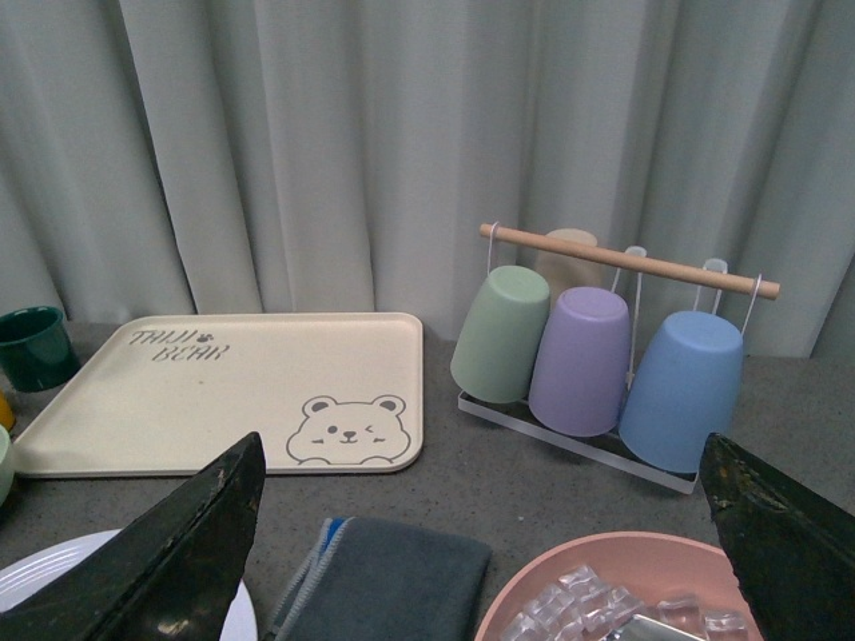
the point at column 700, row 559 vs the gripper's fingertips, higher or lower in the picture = lower
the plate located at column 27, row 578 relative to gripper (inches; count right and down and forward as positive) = [-10.9, +9.9, +5.7]
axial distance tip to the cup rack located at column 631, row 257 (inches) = 14.1
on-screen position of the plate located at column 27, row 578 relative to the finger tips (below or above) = below
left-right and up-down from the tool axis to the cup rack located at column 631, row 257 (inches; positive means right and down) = [+6.6, +4.3]
